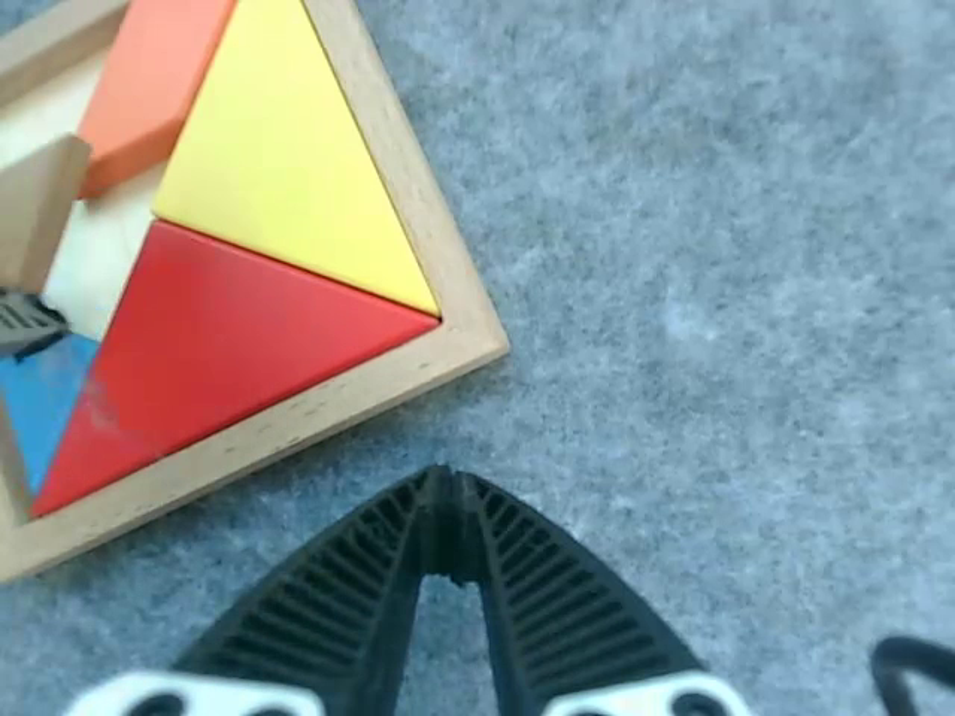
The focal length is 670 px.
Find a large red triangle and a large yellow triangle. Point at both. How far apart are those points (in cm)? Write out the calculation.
Large red triangle: at (224, 331), depth ≈ 13.9 cm
Large yellow triangle: at (270, 175), depth ≈ 14.2 cm
Offset in the image plane ≈ 3.4 cm
Depth offset = 14.2 − 13.9 = 0.3 cm
Straight-line distance = √(offset in the image plane² + depth offset²) = √(3.4² + 0.3²) = 3.4 cm
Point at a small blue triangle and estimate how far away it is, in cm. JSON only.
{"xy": [41, 388], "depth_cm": 14.4}
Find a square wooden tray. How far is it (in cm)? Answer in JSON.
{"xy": [78, 29], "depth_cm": 15.7}
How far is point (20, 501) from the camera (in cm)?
14.3
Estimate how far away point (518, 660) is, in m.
0.082
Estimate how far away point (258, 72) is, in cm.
14.6
